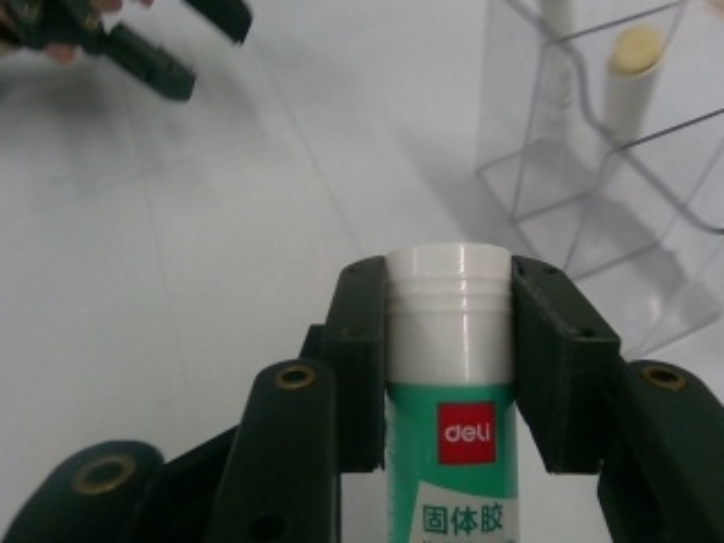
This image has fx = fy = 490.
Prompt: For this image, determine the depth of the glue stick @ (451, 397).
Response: Estimated at 71 millimetres.

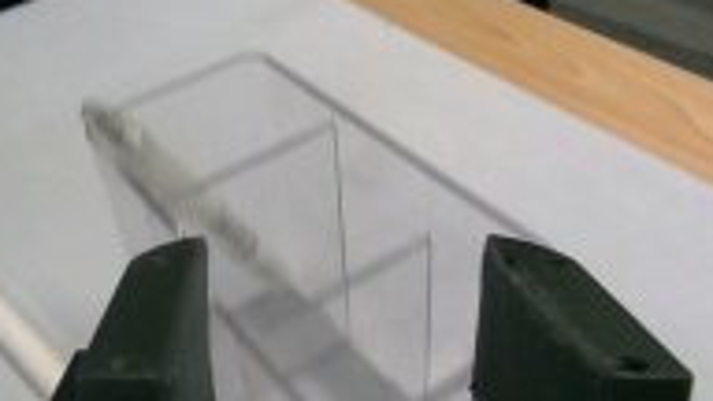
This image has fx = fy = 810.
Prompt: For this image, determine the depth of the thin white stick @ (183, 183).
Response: Estimated at 209 millimetres.

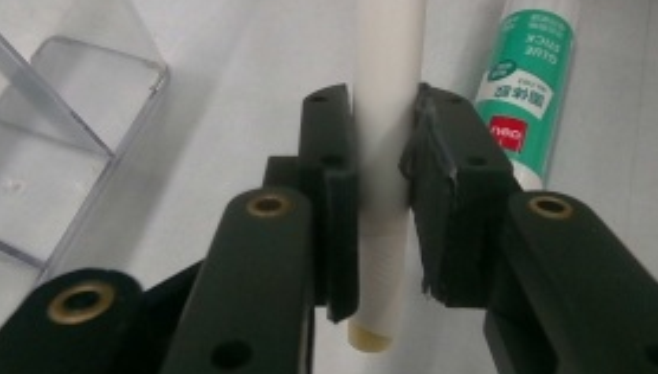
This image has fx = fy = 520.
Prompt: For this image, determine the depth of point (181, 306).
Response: Estimated at 74 millimetres.

